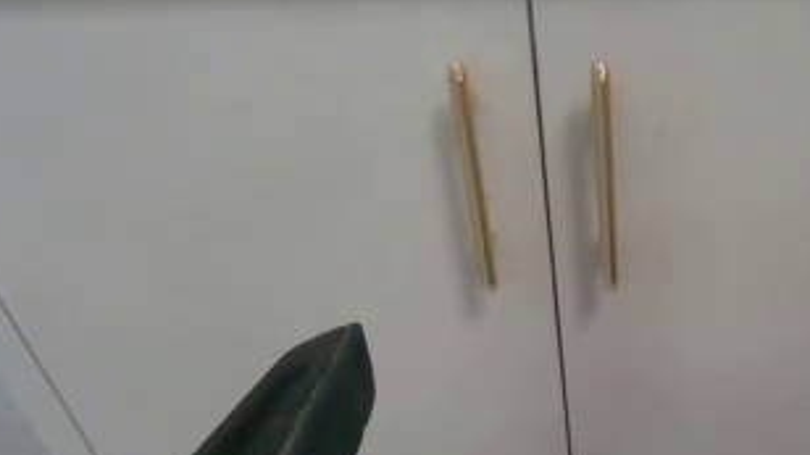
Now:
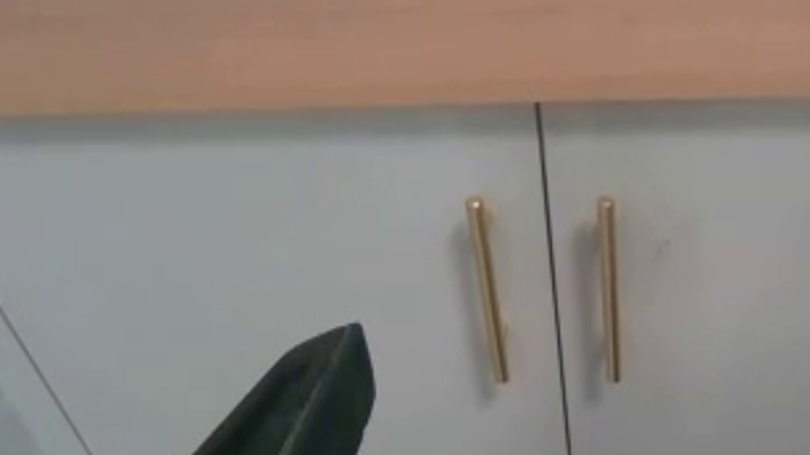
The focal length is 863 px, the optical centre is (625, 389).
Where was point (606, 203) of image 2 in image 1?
[601, 79]
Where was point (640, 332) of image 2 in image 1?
[639, 233]
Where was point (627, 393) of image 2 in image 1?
[623, 302]
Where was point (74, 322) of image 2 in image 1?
[23, 220]
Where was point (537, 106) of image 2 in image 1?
out of view
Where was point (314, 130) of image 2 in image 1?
out of view
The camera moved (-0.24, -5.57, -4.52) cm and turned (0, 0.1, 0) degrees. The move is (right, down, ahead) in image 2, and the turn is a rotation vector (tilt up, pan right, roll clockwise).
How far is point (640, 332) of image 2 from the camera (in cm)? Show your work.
In image 1: (639, 233)
Lens distortion: small
Without the rotation = (639, 233) rotated by (0, -0.1, 0) degrees = (637, 233)
Shift in y = 233 - 332 = -99 px
Pixels from centre = 233 - 389 = -156 px
Depth = (focal length · move down - pixels from centre · move ahead) / shift = (863 · (-5.57) - (-156) · (-4.52)) / (-99) = (-4806.91 - 705.12) / (-99) = -5512.03 / (-99) = 55.7 cm
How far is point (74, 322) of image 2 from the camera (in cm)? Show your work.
In image 1: (23, 220)
Lens distortion: small
Without the rotation = (23, 220) rotated by (0, -0.1, 0) degrees = (21, 220)
Shift in y = 220 - 322 = -102 px
Pixels from centre = 220 - 389 = -169 px
Depth = (focal length · move down - pixels from centre · move ahead) / shift = (863 · (-5.57) - (-169) · (-4.52)) / (-102) = (-4806.91 - 763.88) / (-102) = -5570.79 / (-102) = 54.6 cm
